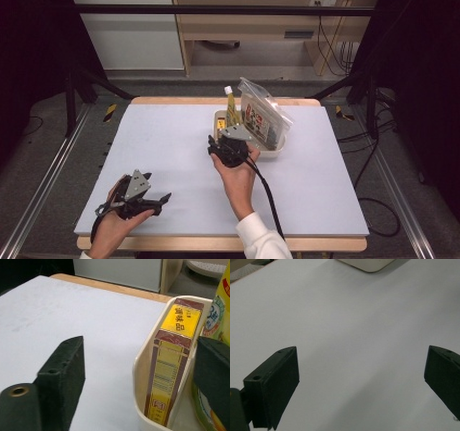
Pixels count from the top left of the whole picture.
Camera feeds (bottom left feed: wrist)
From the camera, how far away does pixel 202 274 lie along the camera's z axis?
5.403 feet

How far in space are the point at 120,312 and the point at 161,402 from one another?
231 millimetres

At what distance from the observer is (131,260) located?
4.619ft

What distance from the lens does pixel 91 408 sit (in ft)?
0.79

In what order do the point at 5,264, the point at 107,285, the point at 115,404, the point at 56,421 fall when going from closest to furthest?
the point at 56,421, the point at 115,404, the point at 107,285, the point at 5,264

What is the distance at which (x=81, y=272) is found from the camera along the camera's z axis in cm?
164.9

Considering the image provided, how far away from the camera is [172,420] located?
0.20 meters

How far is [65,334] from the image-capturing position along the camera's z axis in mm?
341

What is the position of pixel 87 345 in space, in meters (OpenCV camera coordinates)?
(-0.040, 0.001, 0.319)

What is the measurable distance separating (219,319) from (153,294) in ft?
0.94

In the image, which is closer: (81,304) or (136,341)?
(136,341)

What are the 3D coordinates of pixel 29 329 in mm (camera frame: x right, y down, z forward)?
(-144, -26, 355)

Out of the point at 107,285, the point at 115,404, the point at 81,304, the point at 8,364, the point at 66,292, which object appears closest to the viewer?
the point at 115,404

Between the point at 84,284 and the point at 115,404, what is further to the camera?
the point at 84,284

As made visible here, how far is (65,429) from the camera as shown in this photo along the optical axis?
7.4 cm

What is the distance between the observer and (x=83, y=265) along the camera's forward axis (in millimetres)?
1602

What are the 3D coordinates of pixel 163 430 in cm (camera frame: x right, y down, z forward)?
(3.9, 6.9, 16.9)

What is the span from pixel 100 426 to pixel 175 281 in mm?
1683

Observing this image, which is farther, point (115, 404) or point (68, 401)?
point (115, 404)

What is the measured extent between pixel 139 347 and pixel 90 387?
0.09 meters

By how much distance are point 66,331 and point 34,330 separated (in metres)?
0.06

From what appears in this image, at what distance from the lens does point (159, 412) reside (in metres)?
0.19

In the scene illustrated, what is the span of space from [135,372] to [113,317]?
0.683ft
